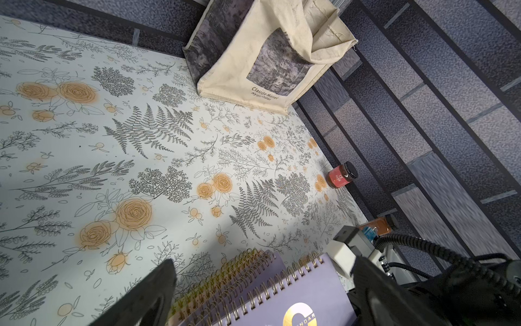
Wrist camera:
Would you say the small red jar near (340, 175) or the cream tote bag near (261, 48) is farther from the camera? The small red jar
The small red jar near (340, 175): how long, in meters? 0.097 meters
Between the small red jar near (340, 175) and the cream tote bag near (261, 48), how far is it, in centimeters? 41.5 centimeters
